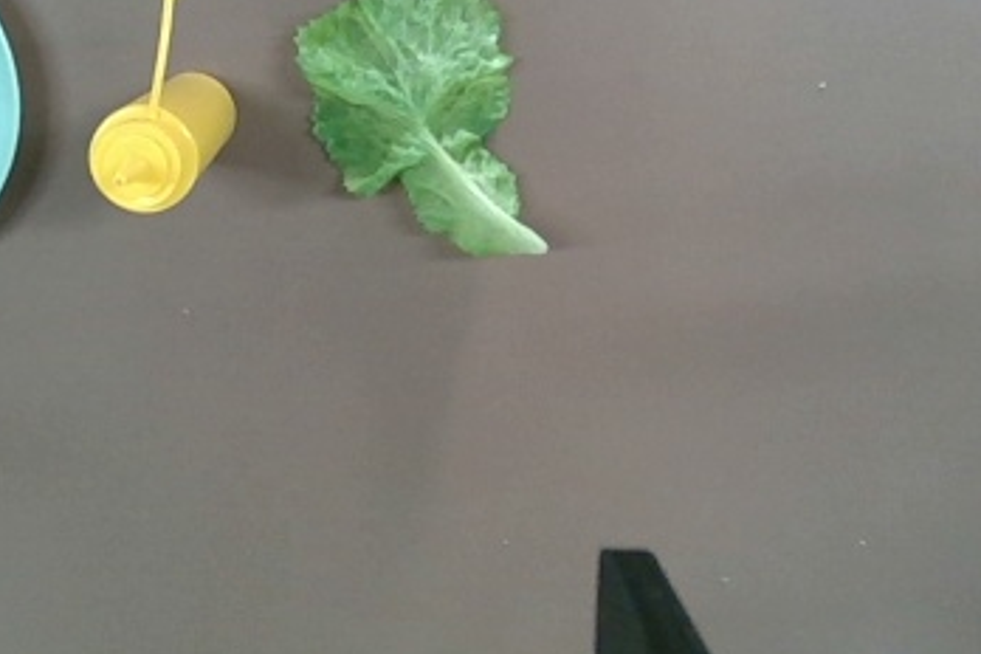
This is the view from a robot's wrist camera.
Which side of the yellow squeeze bottle at column 162, row 142 would I tap, right or left as seen in the image, to move it farther from the green lettuce leaf?
Options: left | right
=> right
Knock the green lettuce leaf into the yellow squeeze bottle at column 162, row 142: which way does the yellow squeeze bottle at column 162, row 142 go on camera, right or left?
Options: left | right
=> left
